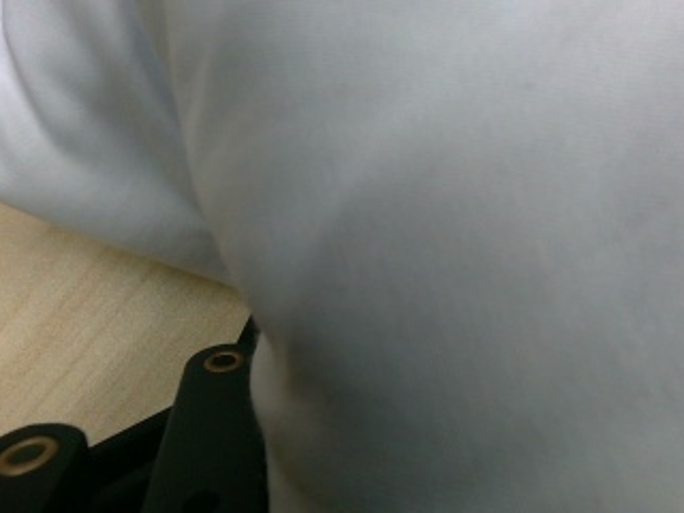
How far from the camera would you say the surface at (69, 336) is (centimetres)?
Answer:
10.5 cm
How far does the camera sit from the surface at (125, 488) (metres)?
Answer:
0.071 m
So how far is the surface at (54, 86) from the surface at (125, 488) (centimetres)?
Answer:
8.3 cm
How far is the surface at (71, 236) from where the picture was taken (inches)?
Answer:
4.2 in
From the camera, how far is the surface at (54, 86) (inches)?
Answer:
4.0 in
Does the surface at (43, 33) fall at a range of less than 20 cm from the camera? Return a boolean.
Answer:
True
